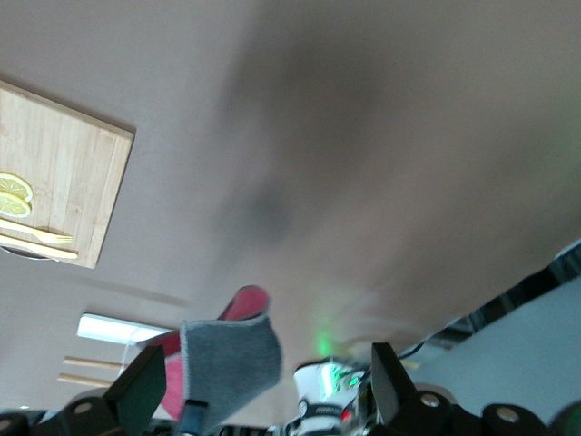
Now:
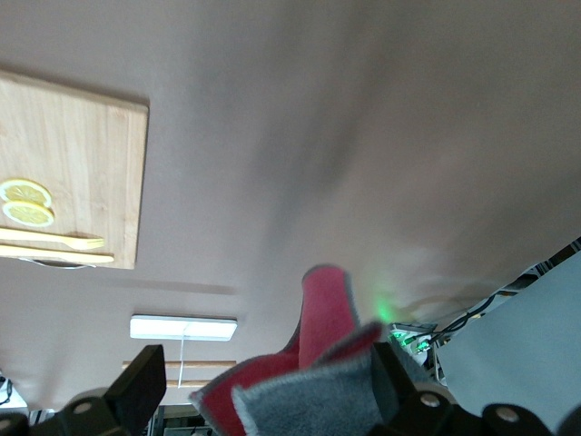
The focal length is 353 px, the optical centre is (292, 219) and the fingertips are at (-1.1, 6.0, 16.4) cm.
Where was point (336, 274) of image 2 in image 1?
[259, 296]
